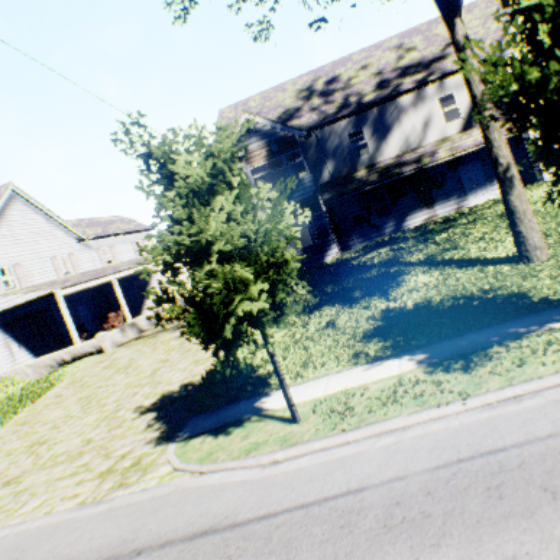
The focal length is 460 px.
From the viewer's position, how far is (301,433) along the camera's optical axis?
8921mm

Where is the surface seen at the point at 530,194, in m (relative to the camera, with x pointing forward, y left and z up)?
(20.36, -11.72, 4.01)

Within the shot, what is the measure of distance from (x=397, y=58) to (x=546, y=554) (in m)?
26.3

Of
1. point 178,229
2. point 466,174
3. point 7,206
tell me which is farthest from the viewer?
point 7,206

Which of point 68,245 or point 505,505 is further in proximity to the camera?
point 68,245

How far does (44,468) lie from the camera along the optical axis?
13458mm

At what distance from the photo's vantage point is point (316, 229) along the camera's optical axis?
81.8ft

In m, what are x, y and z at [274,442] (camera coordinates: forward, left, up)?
(9.04, 0.06, -3.00)

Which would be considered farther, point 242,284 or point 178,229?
point 242,284

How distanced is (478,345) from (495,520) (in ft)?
16.3

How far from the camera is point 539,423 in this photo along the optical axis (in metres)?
6.40

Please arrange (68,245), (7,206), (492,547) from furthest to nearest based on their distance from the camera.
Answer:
(68,245), (7,206), (492,547)

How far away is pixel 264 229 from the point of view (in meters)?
8.64

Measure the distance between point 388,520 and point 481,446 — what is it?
1.71 meters

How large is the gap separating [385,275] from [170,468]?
1003 centimetres

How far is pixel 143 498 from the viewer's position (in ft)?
30.1

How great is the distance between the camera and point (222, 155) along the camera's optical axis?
8456 mm

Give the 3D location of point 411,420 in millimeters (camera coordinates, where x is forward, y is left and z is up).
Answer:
(7781, -2231, -2311)

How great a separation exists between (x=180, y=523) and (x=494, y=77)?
8.35m

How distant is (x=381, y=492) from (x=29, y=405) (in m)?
19.1

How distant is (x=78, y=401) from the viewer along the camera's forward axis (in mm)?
18395

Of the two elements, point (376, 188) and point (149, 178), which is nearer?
point (149, 178)

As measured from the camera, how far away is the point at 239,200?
8.62 metres
